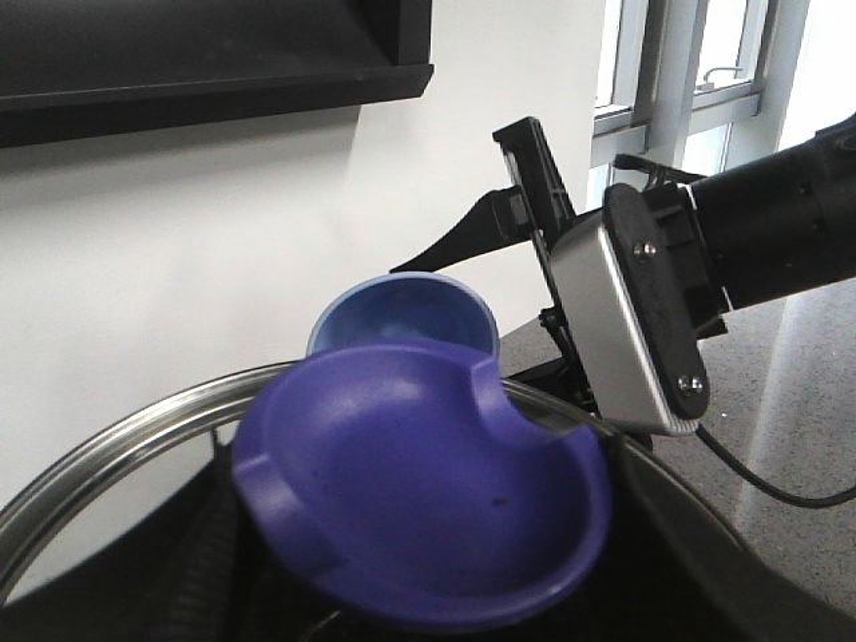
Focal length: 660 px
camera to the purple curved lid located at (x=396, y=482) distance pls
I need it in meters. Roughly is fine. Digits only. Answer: 0.10
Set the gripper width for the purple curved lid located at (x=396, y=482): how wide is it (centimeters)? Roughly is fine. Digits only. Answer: 5
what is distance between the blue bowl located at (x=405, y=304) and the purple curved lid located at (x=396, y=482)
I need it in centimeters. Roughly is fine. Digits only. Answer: 23
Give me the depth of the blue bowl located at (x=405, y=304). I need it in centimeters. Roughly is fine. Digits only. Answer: 33
